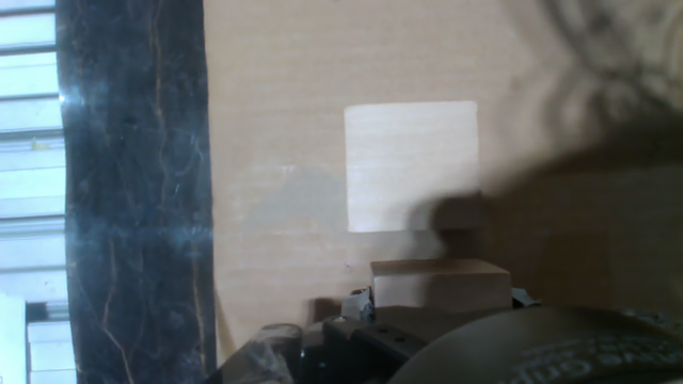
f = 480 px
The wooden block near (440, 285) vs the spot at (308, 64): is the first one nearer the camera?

Yes

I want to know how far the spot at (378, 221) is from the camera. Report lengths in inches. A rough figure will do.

Looks like 9 in.

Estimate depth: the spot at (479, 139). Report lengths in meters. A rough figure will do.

0.23 m, roughly.

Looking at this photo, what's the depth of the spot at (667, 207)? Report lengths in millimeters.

The spot at (667, 207) sits about 228 mm away.

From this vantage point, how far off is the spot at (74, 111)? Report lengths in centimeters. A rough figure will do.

It's about 25 cm away.

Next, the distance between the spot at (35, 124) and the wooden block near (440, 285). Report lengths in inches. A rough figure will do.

It's about 9 in.

